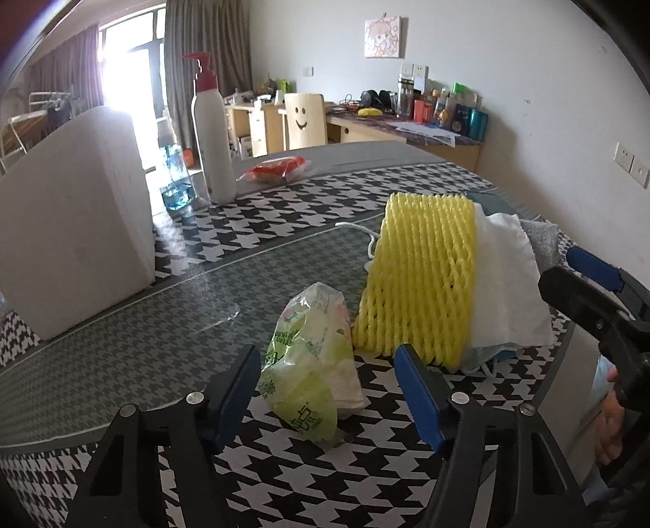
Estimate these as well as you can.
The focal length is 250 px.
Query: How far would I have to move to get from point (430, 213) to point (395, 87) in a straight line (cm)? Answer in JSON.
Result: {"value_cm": 145.3}
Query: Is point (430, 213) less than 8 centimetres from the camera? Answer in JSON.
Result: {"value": false}
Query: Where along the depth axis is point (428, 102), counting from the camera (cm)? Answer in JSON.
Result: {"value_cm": 88.2}
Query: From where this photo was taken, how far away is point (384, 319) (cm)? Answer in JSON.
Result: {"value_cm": 14.5}
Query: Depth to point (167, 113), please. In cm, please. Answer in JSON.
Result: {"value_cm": 227.9}
